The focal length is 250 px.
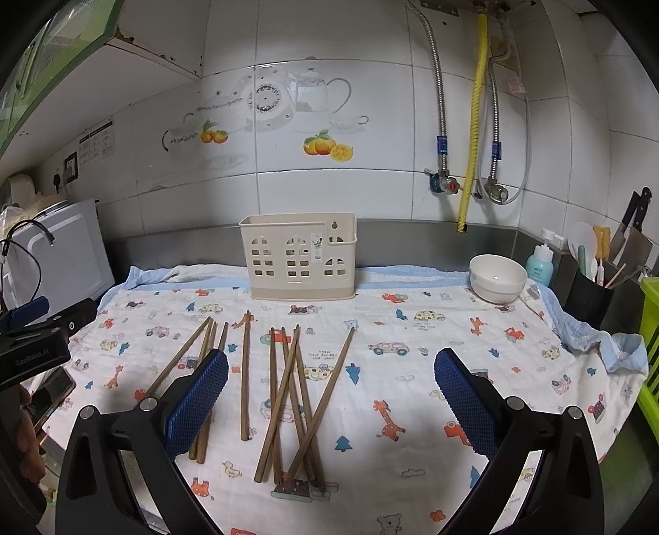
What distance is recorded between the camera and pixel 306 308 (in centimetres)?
42.9

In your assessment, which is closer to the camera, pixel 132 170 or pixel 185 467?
pixel 185 467

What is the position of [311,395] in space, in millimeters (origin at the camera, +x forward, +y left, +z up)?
(269, 20, -132)

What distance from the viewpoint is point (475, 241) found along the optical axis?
0.536 meters

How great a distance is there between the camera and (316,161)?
0.480m

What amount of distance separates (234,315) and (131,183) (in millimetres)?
463

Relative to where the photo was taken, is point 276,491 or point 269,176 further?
point 269,176

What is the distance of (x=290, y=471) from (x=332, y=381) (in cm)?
12.3

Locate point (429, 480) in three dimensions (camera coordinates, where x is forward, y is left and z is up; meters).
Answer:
(0.165, -0.092, -0.184)

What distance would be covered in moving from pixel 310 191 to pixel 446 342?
1.272 ft

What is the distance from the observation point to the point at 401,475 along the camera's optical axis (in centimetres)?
17.4

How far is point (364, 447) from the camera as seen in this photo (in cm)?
20.6

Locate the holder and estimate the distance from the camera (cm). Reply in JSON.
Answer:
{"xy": [298, 261], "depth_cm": 42.1}

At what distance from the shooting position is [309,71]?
0.388 m

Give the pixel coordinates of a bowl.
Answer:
[498, 277]

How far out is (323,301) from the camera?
45.3 centimetres

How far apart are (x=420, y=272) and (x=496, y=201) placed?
0.249 m

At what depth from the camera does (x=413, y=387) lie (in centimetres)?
27.3
